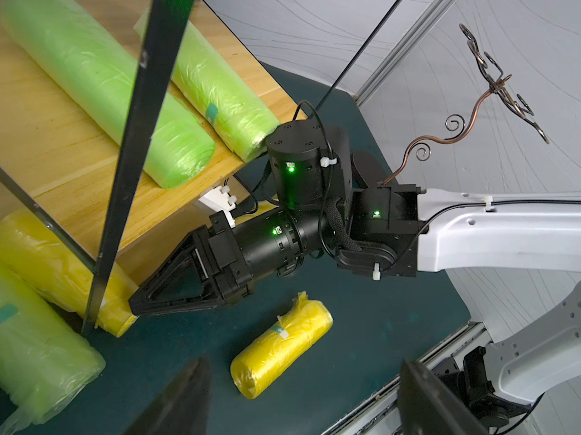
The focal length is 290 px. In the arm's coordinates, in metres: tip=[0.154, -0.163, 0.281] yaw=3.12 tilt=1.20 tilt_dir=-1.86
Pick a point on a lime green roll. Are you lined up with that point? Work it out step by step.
Lime green roll: at (39, 360)
Spot straight below the gripper: (150, 422)
Gap right in the image ~ -0.099 m
Gap up in the image ~ 0.032 m
Image right, in the arm's axes = (cos(yaw), sin(yaw)) = (cos(3.12), sin(3.12)) = (-1.000, 0.022)
Image up, in the arm's axes = (-sin(yaw), cos(yaw)) = (-0.022, -1.000)
Move = gap right * image right + gap up * image up = -0.099 * (-1.000, 0.022) + 0.032 * (-0.022, -1.000) = (0.098, -0.034) m
Target = tip + move = (0.154, -0.163) + (0.098, -0.034) = (0.252, -0.197) m
Length of the move = sqrt(0.098**2 + (-0.034)**2) = 0.104 m
Lined up (within 0.02 m)? 0.104 >= 0.02, so no
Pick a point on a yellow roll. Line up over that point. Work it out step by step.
Yellow roll: at (264, 360)
Spot straight below the gripper: (150, 422)
Gap right in the image ~ 0.095 m
Gap up in the image ~ 0.055 m
Image right, in the arm's axes = (cos(yaw), sin(yaw)) = (cos(3.12), sin(3.12)) = (-1.000, 0.022)
Image up, in the arm's axes = (-sin(yaw), cos(yaw)) = (-0.022, -1.000)
Move = gap right * image right + gap up * image up = 0.095 * (-1.000, 0.022) + 0.055 * (-0.022, -1.000) = (-0.096, -0.053) m
Target = tip + move = (0.154, -0.163) + (-0.096, -0.053) = (0.058, -0.216) m
Length of the move = sqrt((-0.096)**2 + (-0.053)**2) = 0.110 m
Lined up before the move (within 0.02 m)? 0.110 >= 0.02, so no
